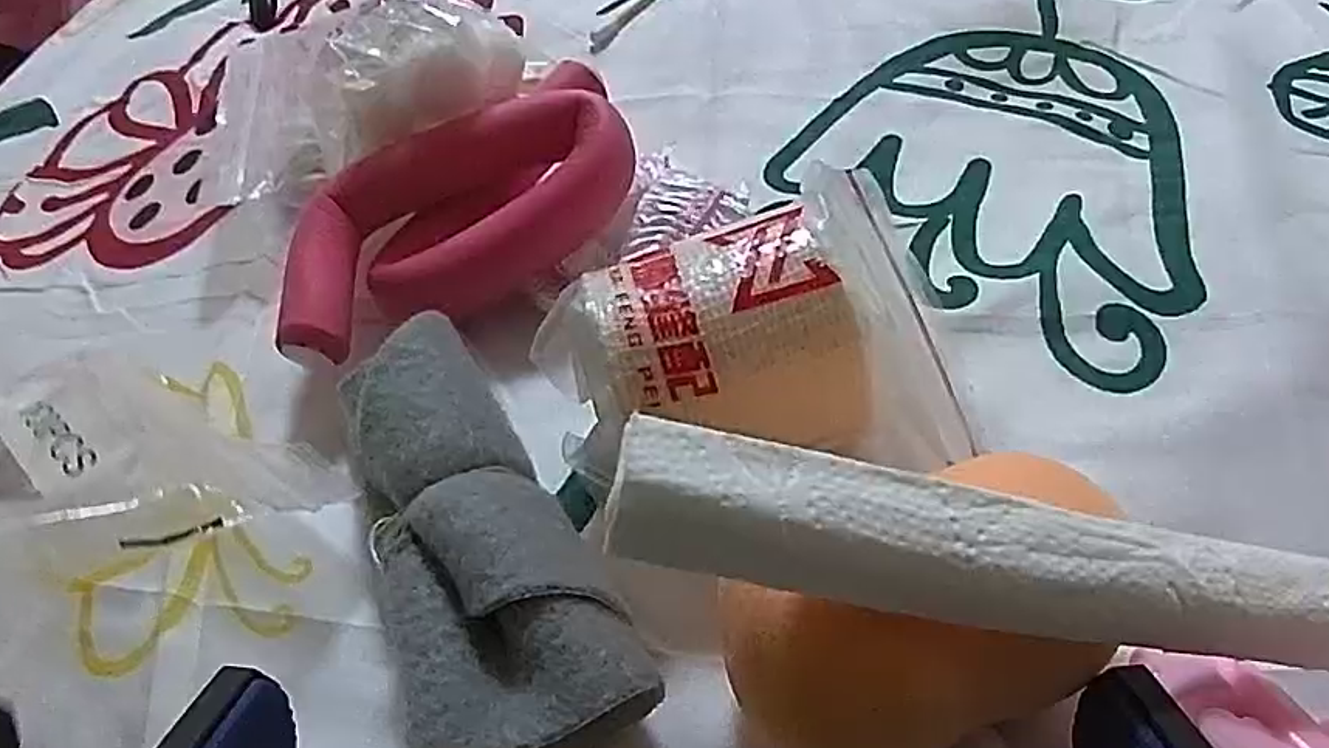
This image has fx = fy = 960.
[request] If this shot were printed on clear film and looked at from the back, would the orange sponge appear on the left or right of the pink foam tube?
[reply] left
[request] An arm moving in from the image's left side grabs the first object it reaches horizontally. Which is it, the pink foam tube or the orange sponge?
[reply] the pink foam tube
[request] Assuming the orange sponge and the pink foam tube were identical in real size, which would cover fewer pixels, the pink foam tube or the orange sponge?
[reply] the pink foam tube
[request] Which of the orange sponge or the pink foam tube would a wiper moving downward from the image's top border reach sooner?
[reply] the pink foam tube
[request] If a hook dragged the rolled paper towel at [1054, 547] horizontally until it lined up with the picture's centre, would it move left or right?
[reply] left
